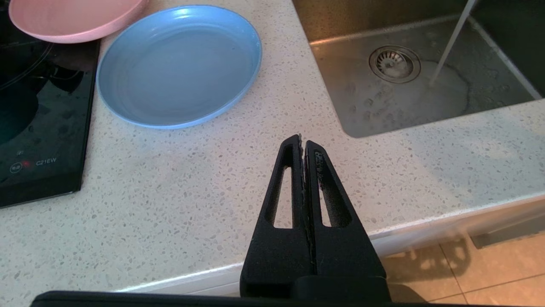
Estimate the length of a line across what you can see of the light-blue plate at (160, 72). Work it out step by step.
True size ≈ 19.7 cm
Edge pixels: (97, 88), (261, 47)
Size in pixels = sqrt((261 - 97)^2 + (88 - 47)^2) = 169 px
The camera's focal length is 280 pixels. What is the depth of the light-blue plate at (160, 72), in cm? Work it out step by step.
Depth = focal length * true size / size in pixels = 280 * 19.7 / 169 = 32.6 cm
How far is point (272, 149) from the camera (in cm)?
29.0
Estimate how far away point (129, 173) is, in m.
0.288
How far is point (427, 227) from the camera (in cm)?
25.7
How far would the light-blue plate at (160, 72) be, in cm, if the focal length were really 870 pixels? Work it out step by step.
Depth = focal length * true size / size in pixels = 870 * 19.7 / 169 = 101.4 cm
